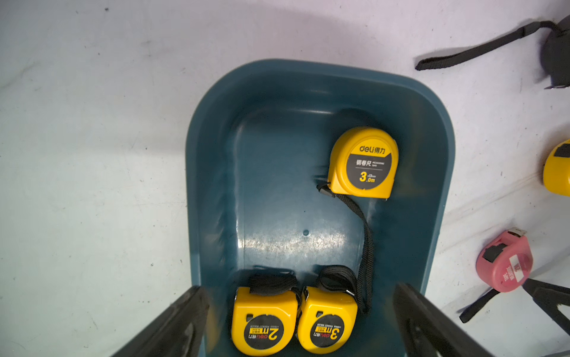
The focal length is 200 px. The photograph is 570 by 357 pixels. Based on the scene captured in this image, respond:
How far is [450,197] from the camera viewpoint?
217 mm

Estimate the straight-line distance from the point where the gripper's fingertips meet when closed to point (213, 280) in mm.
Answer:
75

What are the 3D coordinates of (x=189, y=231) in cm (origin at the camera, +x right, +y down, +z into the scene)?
(-5.9, 2.8, 11.4)

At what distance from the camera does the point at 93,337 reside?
0.182 metres

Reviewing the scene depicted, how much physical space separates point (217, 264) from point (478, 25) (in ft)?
0.955

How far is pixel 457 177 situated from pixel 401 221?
98 mm

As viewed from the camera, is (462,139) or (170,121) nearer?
(170,121)

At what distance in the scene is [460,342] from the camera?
0.174ft

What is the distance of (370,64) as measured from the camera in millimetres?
168

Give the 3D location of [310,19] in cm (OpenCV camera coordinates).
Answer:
(1.3, -11.3, 15.2)

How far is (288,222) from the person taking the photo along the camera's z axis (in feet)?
0.614

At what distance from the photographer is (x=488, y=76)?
190mm

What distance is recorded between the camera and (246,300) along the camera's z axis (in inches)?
6.76

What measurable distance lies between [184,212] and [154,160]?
0.045m

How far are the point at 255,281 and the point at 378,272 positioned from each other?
11.9cm

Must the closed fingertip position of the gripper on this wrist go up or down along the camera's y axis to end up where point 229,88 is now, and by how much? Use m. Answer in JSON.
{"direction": "up", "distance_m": 0.093}

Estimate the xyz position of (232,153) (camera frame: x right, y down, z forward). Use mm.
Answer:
(-49, -19, 162)

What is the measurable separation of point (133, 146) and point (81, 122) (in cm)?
3.4

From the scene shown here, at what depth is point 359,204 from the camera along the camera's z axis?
0.196 metres

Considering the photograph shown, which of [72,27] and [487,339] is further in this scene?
[487,339]

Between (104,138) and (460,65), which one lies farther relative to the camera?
(460,65)

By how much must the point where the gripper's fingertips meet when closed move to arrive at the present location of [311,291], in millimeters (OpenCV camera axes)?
(18, 50, 95)

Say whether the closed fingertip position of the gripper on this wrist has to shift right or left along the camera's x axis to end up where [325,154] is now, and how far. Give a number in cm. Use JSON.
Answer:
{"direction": "right", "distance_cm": 2.9}

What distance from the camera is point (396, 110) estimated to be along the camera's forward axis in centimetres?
14.7

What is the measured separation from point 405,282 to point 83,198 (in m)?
0.263

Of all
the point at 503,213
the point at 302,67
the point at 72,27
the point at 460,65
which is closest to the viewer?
the point at 302,67

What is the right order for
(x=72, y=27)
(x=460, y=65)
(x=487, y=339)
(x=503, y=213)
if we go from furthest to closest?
(x=487, y=339), (x=503, y=213), (x=460, y=65), (x=72, y=27)
